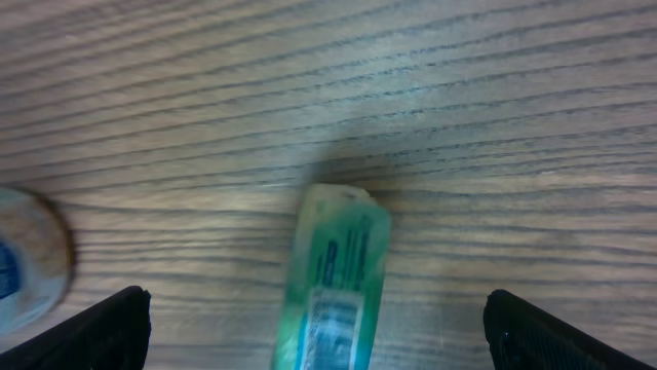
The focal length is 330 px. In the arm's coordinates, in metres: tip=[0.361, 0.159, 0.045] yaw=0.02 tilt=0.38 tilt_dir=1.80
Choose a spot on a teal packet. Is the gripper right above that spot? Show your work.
Teal packet: pixel (326, 327)
Going straight down, the gripper lands at: (325, 302)
Error right in the picture ~ 0.001 m
Error up in the picture ~ -0.007 m
Picture right, in the arm's axes = (cos(yaw), sin(yaw)) = (cos(0.02), sin(0.02)) = (1.000, 0.020)
Picture up, in the arm's axes = (-sin(yaw), cos(yaw)) = (-0.020, 1.000)
Move = error right * picture right + error up * picture up = 0.001 * (1.000, 0.020) + (-0.007) * (-0.020, 1.000) = (0.001, -0.007) m
New position = tip + move = (0.361, 0.159) + (0.001, -0.007) = (0.362, 0.152) m
Length of the move = sqrt(0.001**2 + (-0.007)**2) = 0.007 m
Lined up (within 0.02 m)? 0.007 < 0.02, so yes
